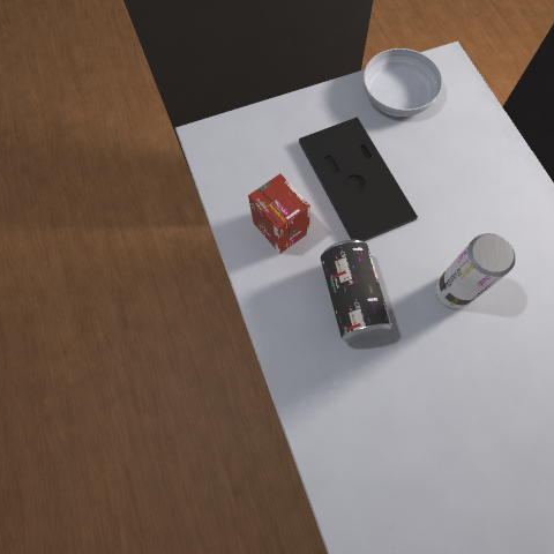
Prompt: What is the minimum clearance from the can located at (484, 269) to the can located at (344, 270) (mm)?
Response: 81

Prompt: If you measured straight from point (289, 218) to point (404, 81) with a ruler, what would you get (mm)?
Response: 362

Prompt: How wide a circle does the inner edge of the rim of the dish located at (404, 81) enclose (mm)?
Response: 122

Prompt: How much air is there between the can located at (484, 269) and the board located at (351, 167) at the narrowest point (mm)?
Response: 92

